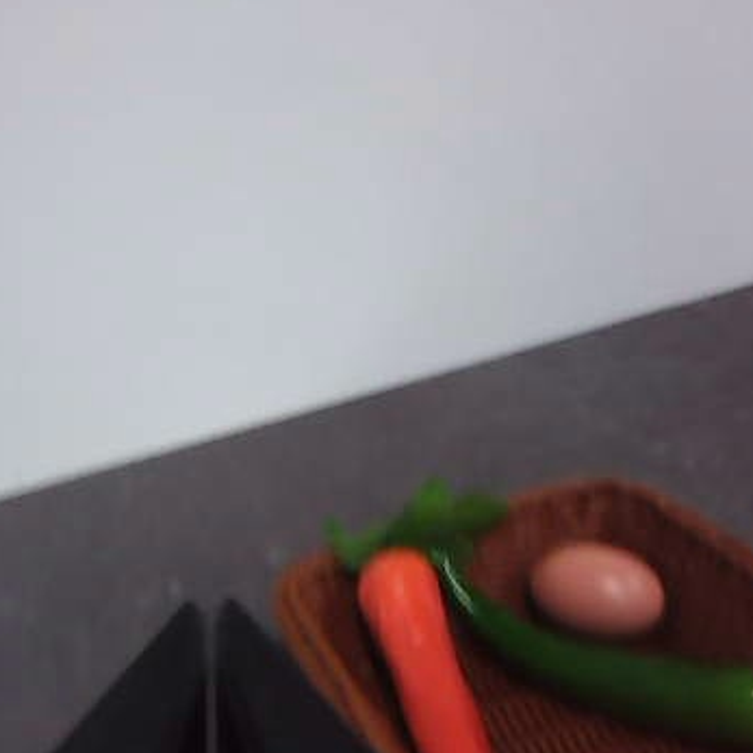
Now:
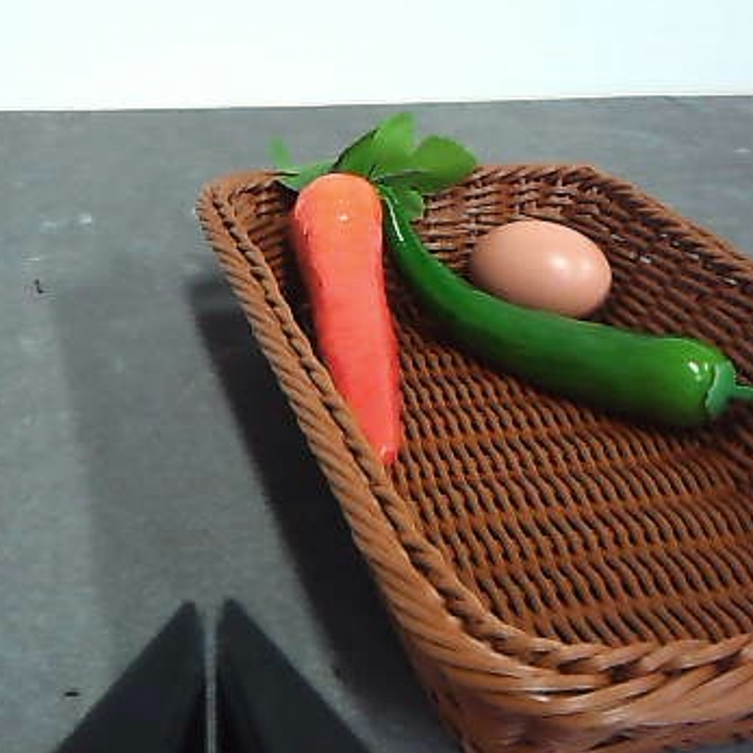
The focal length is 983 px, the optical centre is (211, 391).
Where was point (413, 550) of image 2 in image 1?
out of view
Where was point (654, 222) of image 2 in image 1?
[687, 534]
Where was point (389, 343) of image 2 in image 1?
[473, 724]
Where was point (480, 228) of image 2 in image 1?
[531, 556]
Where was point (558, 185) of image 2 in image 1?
[591, 500]
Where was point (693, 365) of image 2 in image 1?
out of view
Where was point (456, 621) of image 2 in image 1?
out of view
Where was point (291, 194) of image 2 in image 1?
[352, 576]
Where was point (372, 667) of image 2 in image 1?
out of view
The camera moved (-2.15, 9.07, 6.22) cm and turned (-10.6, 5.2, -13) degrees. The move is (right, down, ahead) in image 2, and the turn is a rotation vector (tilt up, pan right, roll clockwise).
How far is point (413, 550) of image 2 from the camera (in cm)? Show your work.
Match in image 1: out of view, so can't triangulate
Depth ≈ 22.5 cm
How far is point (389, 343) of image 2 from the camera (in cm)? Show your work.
Match in image 1: (473, 724)
Lens distortion: small
With the camera's turn undone = (473, 724) rotated by (10.6, -5.2, 13) degrees = (314, 566)
Parallax in y = 566 − 343 = 223 px
Pixels from centre = 566 − 391 = 175 px
Depth = (focal length × move down − pixels from centre × move ahead) ÷ parallax = (983 × 9.07 − 175 × 6.22) ÷ 223 = (8915.81 − 1088.5) ÷ 223 = 7827.31 ÷ 223 = 35.1 cm
